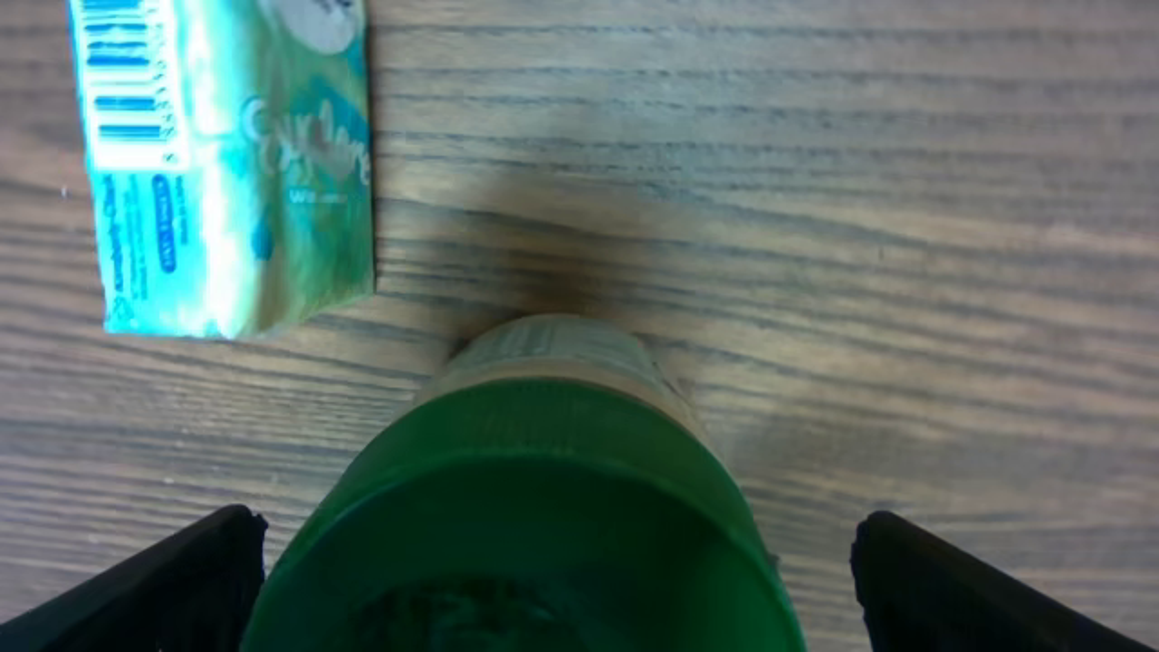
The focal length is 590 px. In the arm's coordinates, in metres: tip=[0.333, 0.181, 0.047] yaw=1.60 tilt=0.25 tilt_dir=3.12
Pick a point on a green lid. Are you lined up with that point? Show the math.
Green lid: pixel (536, 495)
Where the gripper would land: (572, 423)
Gap right in the image ≈ -0.004 m
Gap up in the image ≈ 0.021 m (measured in the arm's xy plane; from this camera angle, the point appears below the landing spot)
Image right, in the arm's axes = (cos(yaw), sin(yaw)) = (cos(1.60), sin(1.60)) = (-0.029, 1.000)
Image up, in the arm's axes = (-sin(yaw), cos(yaw)) = (-1.000, -0.029)
Move = gap right × image right + gap up × image up = -0.004 × (-0.029, 1.000) + 0.021 × (-1.000, -0.029) = (-0.021, -0.005) m
New position = tip + move = (0.333, 0.181) + (-0.021, -0.005) = (0.312, 0.176) m
Length of the move = √((-0.021)² + (-0.005)²) = 0.022 m
Lined up (within 0.02 m)? 0.022 ≥ 0.02, so no
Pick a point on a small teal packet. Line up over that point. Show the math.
Small teal packet: pixel (223, 80)
Where the gripper would land: (572, 423)
Gap right in the image ≈ -0.053 m
Gap up in the image ≈ 0.071 m
Image right, in the arm's axes = (cos(yaw), sin(yaw)) = (cos(1.60), sin(1.60)) = (-0.029, 1.000)
Image up, in the arm's axes = (-sin(yaw), cos(yaw)) = (-1.000, -0.029)
Move = gap right × image right + gap up × image up = -0.053 × (-0.029, 1.000) + 0.071 × (-1.000, -0.029) = (-0.069, -0.055) m
New position = tip + move = (0.333, 0.181) + (-0.069, -0.055) = (0.264, 0.126) m
Length of the move = √((-0.069)² + (-0.055)²) = 0.088 m
Already lined up (within 0.02 m)? 0.088 ≥ 0.02, so no
